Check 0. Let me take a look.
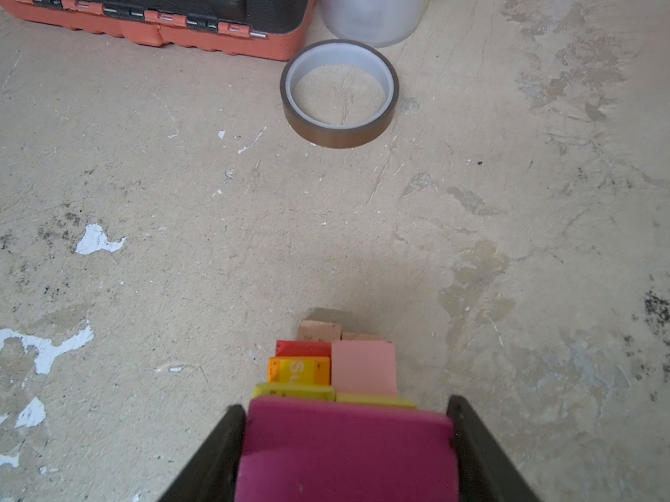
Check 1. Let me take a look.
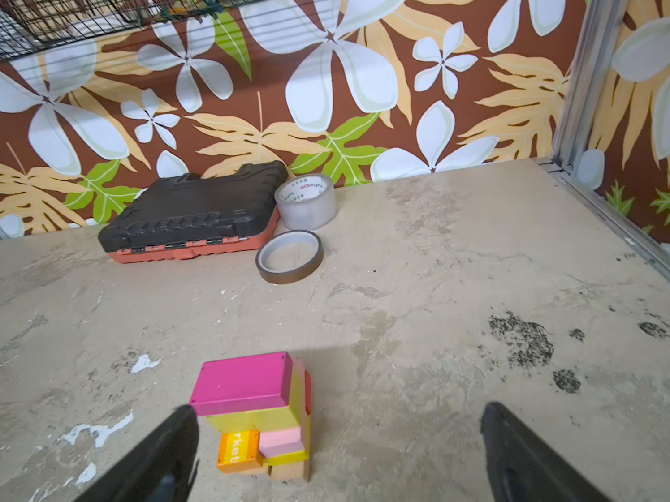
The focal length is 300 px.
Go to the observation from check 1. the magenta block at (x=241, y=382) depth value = 19.1cm
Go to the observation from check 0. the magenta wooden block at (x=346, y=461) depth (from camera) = 7.9cm
